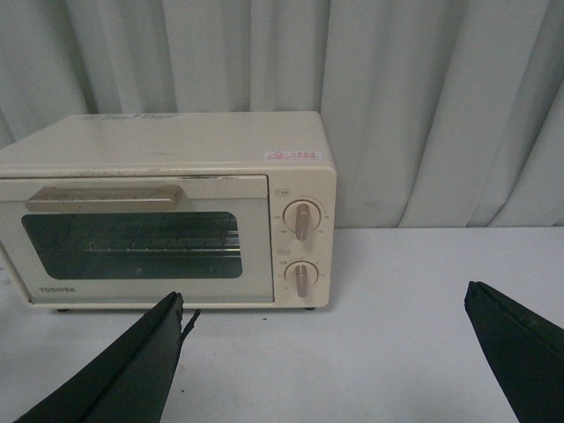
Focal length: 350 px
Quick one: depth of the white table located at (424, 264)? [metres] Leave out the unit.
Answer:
0.529
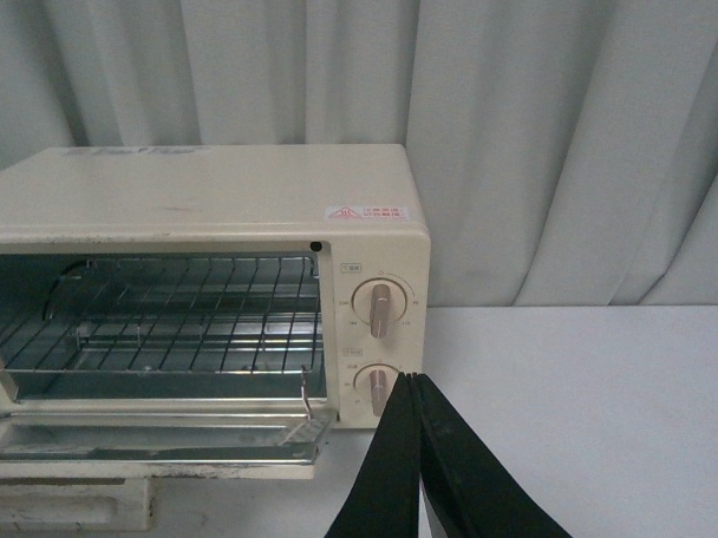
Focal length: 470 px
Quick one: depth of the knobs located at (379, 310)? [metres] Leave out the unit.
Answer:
0.306
